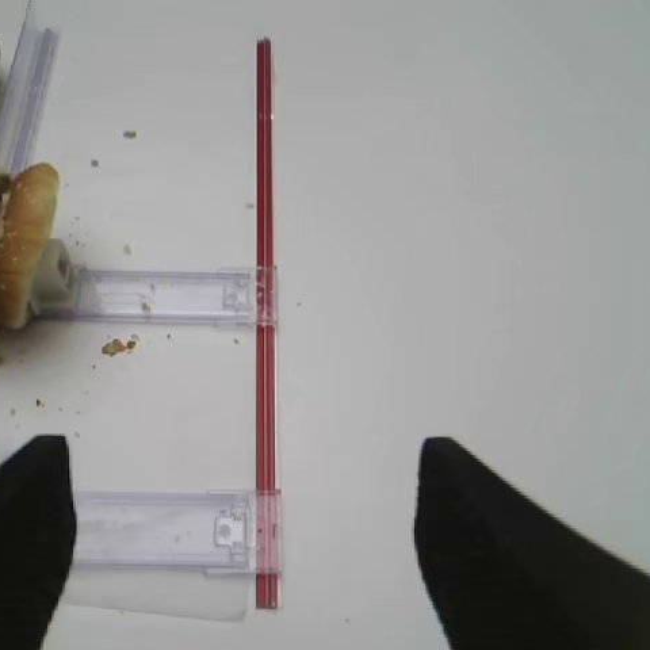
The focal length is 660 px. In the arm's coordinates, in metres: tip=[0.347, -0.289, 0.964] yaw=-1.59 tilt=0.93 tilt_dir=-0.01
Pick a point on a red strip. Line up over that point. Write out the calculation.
Red strip: at (267, 581)
Spot straight below the gripper: (247, 625)
Error right in the picture ≈ 0.010 m
Error up in the picture ≈ 0.018 m
Picture right, in the arm's axes = (cos(yaw), sin(yaw)) = (cos(-1.59), sin(-1.59)) = (-0.019, -1.000)
Picture up, in the arm's axes = (-sin(yaw), cos(yaw)) = (1.000, -0.019)
Move = error right × picture right + error up × picture up = 0.010 × (-0.019, -1.000) + 0.018 × (1.000, -0.019) = (0.018, -0.010) m
Target = tip + move = (0.347, -0.289) + (0.018, -0.010) = (0.365, -0.299) m
Distance to move = √(0.018² + (-0.010)²) = 0.021 m
Lined up to begin with (within 0.02 m)? 0.021 ≥ 0.02, so no
